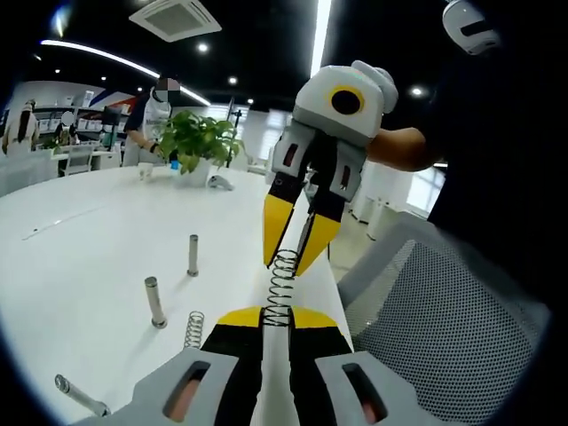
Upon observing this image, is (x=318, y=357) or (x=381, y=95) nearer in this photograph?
(x=318, y=357)

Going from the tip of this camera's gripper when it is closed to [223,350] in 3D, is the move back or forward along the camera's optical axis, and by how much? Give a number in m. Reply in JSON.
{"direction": "back", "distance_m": 0.055}

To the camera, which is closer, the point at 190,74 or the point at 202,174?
the point at 202,174

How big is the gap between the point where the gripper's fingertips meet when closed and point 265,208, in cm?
7.0

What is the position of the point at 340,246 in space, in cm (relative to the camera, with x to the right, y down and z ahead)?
(89.3, 38.5, 267.5)

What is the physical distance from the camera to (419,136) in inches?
10.65

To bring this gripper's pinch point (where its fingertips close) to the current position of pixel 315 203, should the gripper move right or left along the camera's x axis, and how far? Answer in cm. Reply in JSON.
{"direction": "right", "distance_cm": 2.4}

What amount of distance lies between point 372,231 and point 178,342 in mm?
3668

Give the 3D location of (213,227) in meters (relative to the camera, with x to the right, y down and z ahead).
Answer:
(-0.148, 0.016, 0.397)

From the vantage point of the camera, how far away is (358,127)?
13.4 cm

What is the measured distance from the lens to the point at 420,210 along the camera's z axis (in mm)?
3362

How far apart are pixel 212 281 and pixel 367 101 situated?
0.867ft

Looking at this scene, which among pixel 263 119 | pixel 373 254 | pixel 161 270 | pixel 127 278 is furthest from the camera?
pixel 263 119

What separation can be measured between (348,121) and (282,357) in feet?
0.73

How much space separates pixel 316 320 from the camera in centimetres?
8.5

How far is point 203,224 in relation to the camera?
39.6 centimetres

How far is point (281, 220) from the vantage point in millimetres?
129

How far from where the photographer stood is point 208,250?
0.990 feet

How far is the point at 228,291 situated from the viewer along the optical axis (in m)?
0.22

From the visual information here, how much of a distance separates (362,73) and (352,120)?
5.1cm

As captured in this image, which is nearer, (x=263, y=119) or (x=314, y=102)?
(x=314, y=102)

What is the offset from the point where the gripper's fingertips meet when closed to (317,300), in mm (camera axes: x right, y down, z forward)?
(49, 55, 131)

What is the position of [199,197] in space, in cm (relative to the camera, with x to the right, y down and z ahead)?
(-27.7, -7.8, 59.7)

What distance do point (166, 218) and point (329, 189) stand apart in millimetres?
379

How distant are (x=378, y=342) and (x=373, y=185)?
14.637 ft

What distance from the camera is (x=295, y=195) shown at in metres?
0.14

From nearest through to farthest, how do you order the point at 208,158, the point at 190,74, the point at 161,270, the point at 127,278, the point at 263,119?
the point at 127,278 < the point at 161,270 < the point at 208,158 < the point at 190,74 < the point at 263,119
